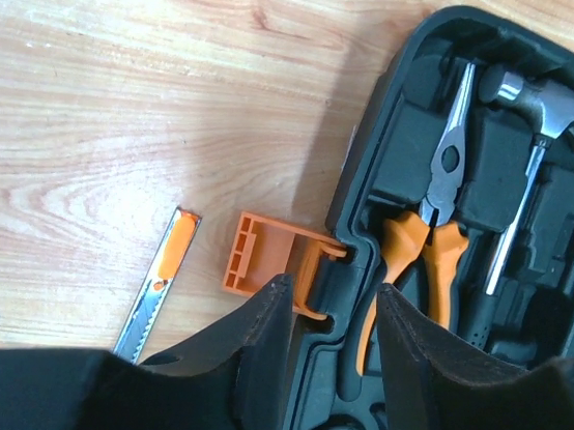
Q: To help a person at the camera spot the metal-headed hammer at <546, 110>, should I tell them it's right or left of the orange latch at <261, 255>?
A: Right.
Q: To tap the metal-headed hammer at <546, 110> on the edge farthest from the gripper, which edge should the gripper aim for, left or right as seen by the camera?
A: Right.
Q: To drag a selection box from the center of the metal-headed hammer at <546, 110> to the center of the slim orange-and-metal knife at <159, 286> in top-origin pixel coordinates, would the y displacement be negative or positive?
A: Positive.
Q: Were the wrist camera rolled upside down about its lens axis, would the slim orange-and-metal knife at <159, 286> show up to the left or right of the orange latch at <261, 255>?
A: Right.
Q: Sweeping upward from the bottom border of the picture, would the slim orange-and-metal knife at <159, 286> be reached after the metal-headed hammer at <546, 110>?
A: No.
